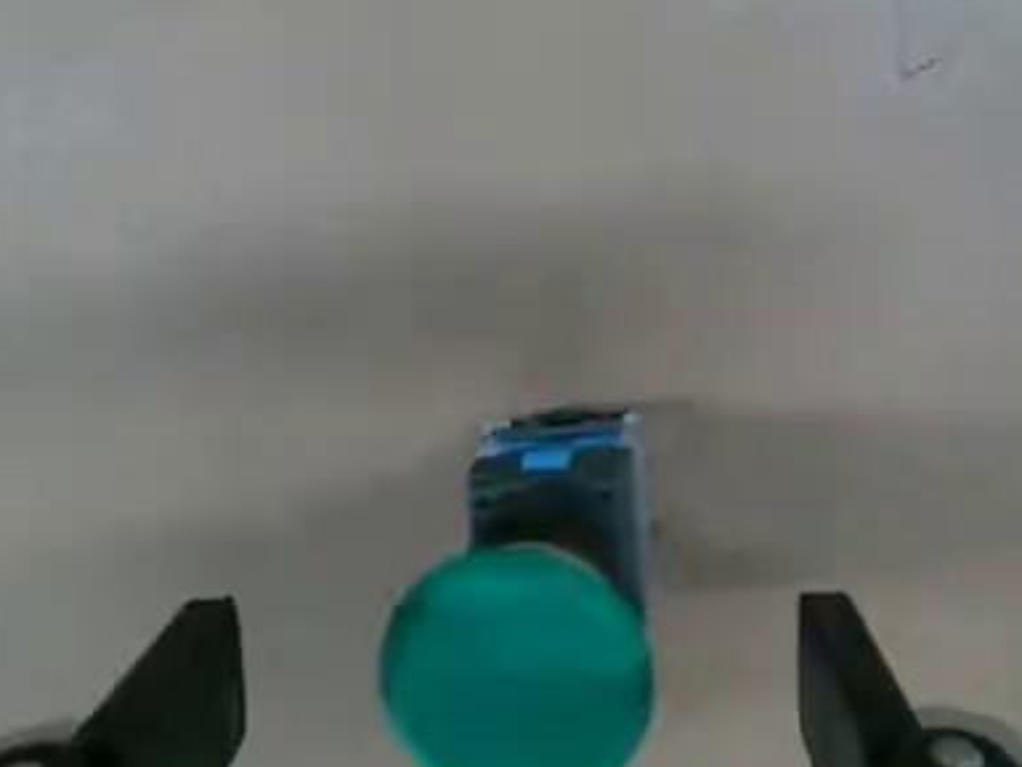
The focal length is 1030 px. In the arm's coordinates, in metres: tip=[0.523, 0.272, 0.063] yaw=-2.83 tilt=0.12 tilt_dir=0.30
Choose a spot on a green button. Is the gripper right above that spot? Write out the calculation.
Green button: at (516, 667)
Spot straight below the gripper: (528, 608)
Offset right in the image ≈ 0.001 m
Offset up in the image ≈ 0.000 m
Image right, in the arm's axes = (cos(yaw), sin(yaw)) = (cos(-2.83), sin(-2.83)) = (-0.952, -0.307)
Image up, in the arm's axes = (-sin(yaw), cos(yaw)) = (0.307, -0.952)
Move = offset right × image right + offset up × image up = 0.001 × (-0.952, -0.307) + 0.000 × (0.307, -0.952) = (-0.001, 0.000) m
New position = tip + move = (0.523, 0.272) + (-0.001, 0.000) = (0.522, 0.272) m
Length of the move = √((-0.001)² + 0.000²) = 0.001 m
Lined up (within 0.02 m)? 0.001 < 0.02, so yes
